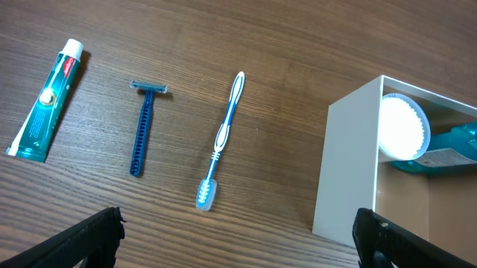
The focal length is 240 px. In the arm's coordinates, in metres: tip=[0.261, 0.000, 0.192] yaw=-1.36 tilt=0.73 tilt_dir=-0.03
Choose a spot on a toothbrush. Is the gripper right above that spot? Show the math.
Toothbrush: pixel (207, 187)
Spot straight below the gripper: (203, 204)
Gap right in the image ~ 0.004 m
Gap up in the image ~ 0.020 m
Image right, in the arm's axes = (cos(yaw), sin(yaw)) = (cos(-1.36), sin(-1.36)) = (0.209, -0.978)
Image up, in the arm's axes = (-sin(yaw), cos(yaw)) = (0.978, 0.209)
Move = gap right * image right + gap up * image up = 0.004 * (0.209, -0.978) + 0.020 * (0.978, 0.209) = (0.020, 0.000) m
Goal = tip + move = (0.261, 0.000) + (0.020, 0.000) = (0.281, 0.000) m
Length of the move = sqrt(0.020**2 + 0.000**2) = 0.02000 m
Lined up (within 0.02 m)? 0.02000 >= 0.02, so no
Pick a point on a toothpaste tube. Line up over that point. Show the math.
Toothpaste tube: pixel (30, 144)
Spot straight below the gripper: (203, 204)
Gap right in the image ~ -0.186 m
Gap up in the image ~ 0.061 m
Image right, in the arm's axes = (cos(yaw), sin(yaw)) = (cos(-1.36), sin(-1.36)) = (0.209, -0.978)
Image up, in the arm's axes = (-sin(yaw), cos(yaw)) = (0.978, 0.209)
Move = gap right * image right + gap up * image up = -0.186 * (0.209, -0.978) + 0.061 * (0.978, 0.209) = (0.021, 0.195) m
Goal = tip + move = (0.261, 0.000) + (0.021, 0.195) = (0.282, 0.195) m
Length of the move = sqrt(0.021**2 + 0.195**2) = 0.196 m
Lined up already (within 0.02 m)? 0.196 >= 0.02, so no
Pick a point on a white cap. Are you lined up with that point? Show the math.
White cap: pixel (71, 50)
Spot straight below the gripper: (203, 204)
Gap right in the image ~ -0.159 m
Gap up in the image ~ 0.171 m
Image right, in the arm's axes = (cos(yaw), sin(yaw)) = (cos(-1.36), sin(-1.36)) = (0.209, -0.978)
Image up, in the arm's axes = (-sin(yaw), cos(yaw)) = (0.978, 0.209)
Move = gap right * image right + gap up * image up = -0.159 * (0.209, -0.978) + 0.171 * (0.978, 0.209) = (0.134, 0.191) m
Goal = tip + move = (0.261, 0.000) + (0.134, 0.191) = (0.395, 0.191) m
Length of the move = sqrt(0.134**2 + 0.191**2) = 0.233 m
Lined up (within 0.02 m)? 0.233 >= 0.02, so no
